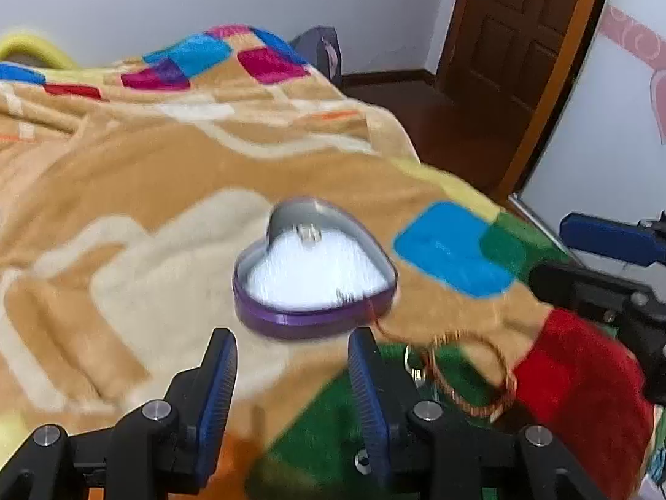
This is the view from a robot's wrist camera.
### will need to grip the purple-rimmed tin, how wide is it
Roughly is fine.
89mm

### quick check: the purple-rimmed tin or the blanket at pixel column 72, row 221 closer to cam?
the purple-rimmed tin

